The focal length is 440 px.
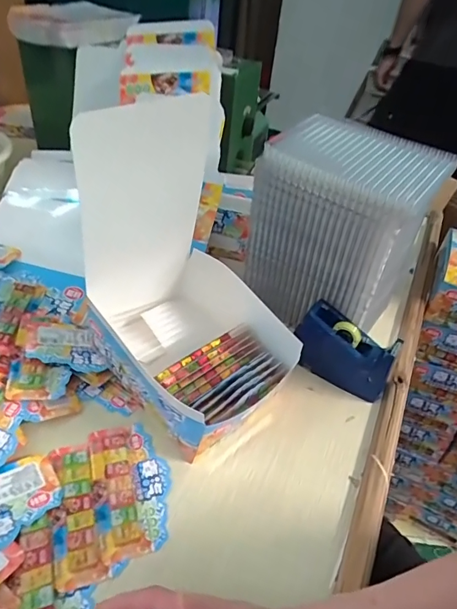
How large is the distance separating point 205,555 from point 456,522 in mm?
833

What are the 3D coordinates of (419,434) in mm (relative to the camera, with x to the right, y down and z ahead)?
(395, 267, 907)

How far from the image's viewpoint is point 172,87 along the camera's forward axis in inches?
28.19

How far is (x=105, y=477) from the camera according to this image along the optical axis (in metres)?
0.47

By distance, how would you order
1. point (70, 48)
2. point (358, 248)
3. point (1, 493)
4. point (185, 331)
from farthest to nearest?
point (70, 48) > point (185, 331) > point (358, 248) > point (1, 493)

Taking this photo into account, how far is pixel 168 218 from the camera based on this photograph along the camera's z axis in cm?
51.5

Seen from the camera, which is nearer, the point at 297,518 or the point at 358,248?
the point at 297,518

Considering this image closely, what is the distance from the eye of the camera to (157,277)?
572mm

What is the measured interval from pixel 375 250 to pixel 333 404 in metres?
0.21

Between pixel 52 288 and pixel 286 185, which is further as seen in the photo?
pixel 52 288

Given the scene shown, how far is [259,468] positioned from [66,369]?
10.33 inches

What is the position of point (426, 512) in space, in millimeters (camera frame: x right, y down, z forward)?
(468, 493, 1039)

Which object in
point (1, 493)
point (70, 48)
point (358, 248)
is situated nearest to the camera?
point (1, 493)

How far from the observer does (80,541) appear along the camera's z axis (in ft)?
1.37

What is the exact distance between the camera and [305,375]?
60.6cm

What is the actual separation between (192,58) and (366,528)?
0.72 m

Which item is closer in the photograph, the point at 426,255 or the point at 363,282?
the point at 363,282

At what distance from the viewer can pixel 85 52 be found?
74.3cm

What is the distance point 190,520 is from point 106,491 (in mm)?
92

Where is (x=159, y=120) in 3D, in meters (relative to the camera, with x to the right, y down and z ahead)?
(-0.064, -0.170, 0.406)

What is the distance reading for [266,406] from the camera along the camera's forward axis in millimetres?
564

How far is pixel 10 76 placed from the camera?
3.895 ft

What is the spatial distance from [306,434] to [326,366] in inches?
3.85
